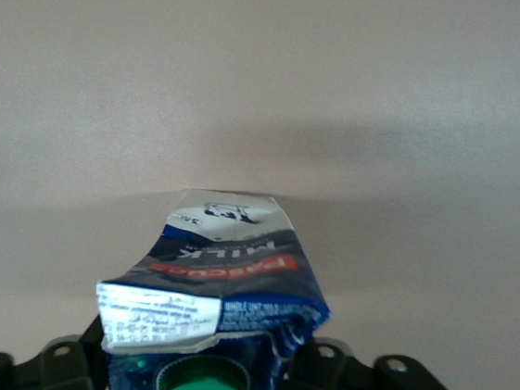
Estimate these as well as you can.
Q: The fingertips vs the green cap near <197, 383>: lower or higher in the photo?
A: higher
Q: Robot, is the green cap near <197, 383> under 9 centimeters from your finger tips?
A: yes
